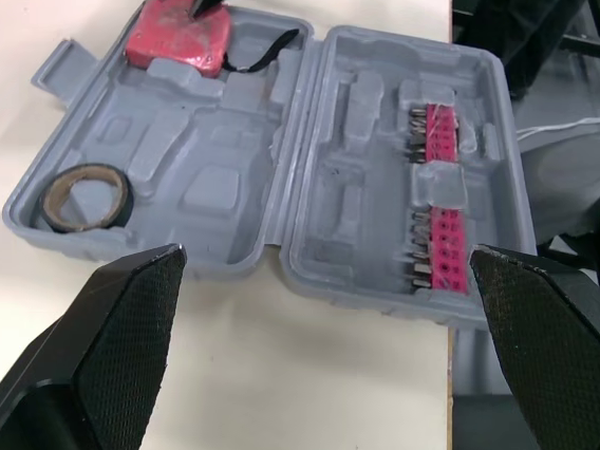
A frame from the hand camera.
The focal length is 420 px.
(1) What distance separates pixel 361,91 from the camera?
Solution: 25.7 cm
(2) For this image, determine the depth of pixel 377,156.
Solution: 23.9 cm
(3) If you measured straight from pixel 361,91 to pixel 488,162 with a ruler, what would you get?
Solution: 8.6 cm
